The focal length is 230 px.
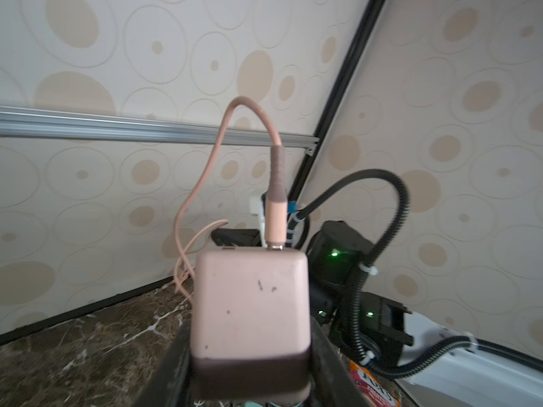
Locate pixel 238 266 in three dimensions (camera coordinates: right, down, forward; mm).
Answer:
(-12, 20, 76)

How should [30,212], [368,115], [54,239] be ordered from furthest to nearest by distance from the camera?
[368,115]
[54,239]
[30,212]

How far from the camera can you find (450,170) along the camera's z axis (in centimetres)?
58.9

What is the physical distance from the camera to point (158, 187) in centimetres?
50.8

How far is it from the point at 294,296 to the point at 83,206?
51.1 centimetres

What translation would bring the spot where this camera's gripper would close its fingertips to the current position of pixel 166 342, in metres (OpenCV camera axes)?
(-0.237, 0.254, 0.418)

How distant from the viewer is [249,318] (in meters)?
0.074

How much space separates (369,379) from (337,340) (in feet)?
1.449

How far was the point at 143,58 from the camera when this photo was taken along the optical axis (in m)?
0.359

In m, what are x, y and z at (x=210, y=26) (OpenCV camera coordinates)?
(-0.113, -0.301, 0.405)

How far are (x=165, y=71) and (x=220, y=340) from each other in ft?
1.473

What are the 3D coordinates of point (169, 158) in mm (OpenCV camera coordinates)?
(-230, -93, 487)

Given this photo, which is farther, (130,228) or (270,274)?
(130,228)

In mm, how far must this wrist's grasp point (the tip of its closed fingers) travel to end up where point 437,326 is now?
291

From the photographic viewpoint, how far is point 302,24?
21.23 inches

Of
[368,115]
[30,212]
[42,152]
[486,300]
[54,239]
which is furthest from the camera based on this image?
[368,115]

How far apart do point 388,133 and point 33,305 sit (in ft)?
3.113

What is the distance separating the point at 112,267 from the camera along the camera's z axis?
53.1 cm

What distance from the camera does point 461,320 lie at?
609mm

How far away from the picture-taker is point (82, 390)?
1.280 feet

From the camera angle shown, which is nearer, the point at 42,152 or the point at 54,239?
the point at 42,152

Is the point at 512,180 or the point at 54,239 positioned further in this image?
the point at 512,180

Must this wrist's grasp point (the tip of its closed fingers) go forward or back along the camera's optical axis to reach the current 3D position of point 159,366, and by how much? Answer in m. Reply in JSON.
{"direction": "back", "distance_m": 0.029}

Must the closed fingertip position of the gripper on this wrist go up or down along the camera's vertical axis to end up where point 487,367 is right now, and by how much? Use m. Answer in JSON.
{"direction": "down", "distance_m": 0.100}

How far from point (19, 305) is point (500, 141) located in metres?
1.055

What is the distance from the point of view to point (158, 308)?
565 millimetres

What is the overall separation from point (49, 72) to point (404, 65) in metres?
0.752
